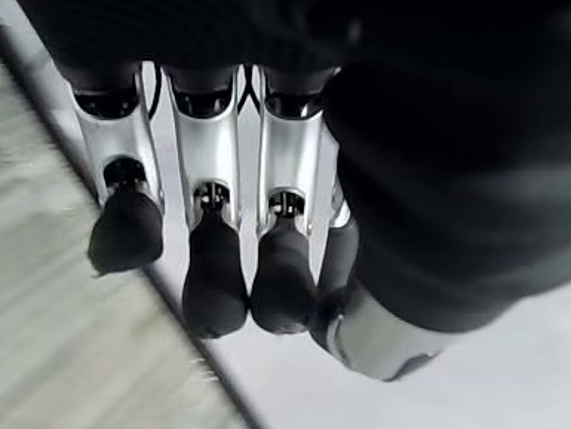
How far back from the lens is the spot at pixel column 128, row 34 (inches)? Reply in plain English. From where the picture was taken, the spot at pixel column 128, row 34 is about 3.2 inches away.
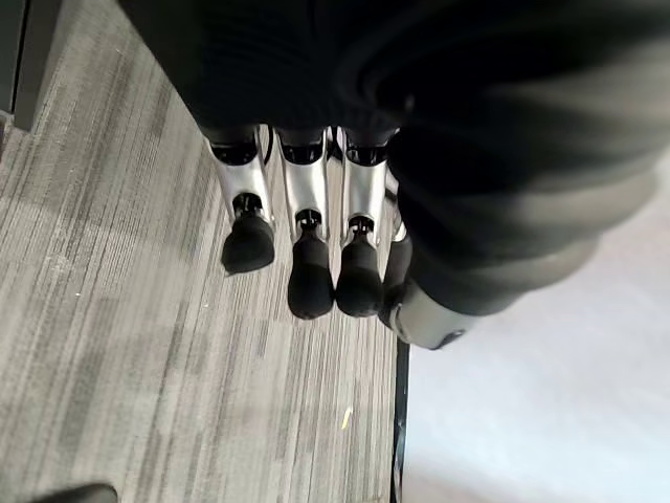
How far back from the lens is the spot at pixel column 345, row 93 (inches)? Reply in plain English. From where the picture was taken, the spot at pixel column 345, row 93 is about 2.9 inches away.
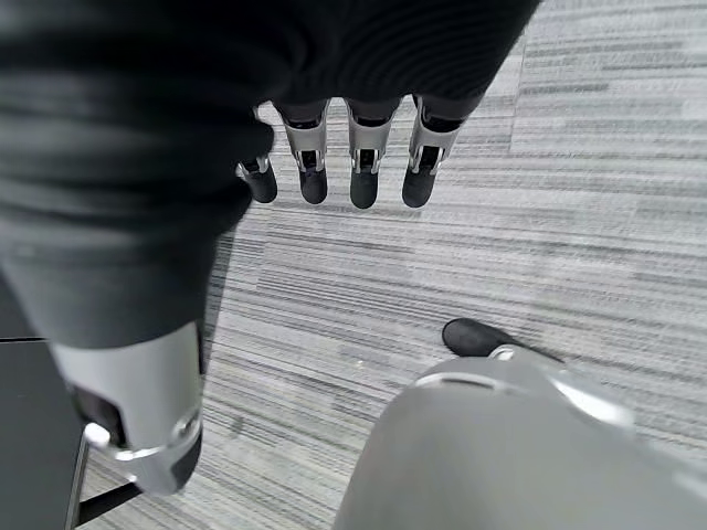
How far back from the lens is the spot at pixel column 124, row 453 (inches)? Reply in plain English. From where the picture was taken, the spot at pixel column 124, row 453 is about 2.9 inches away.
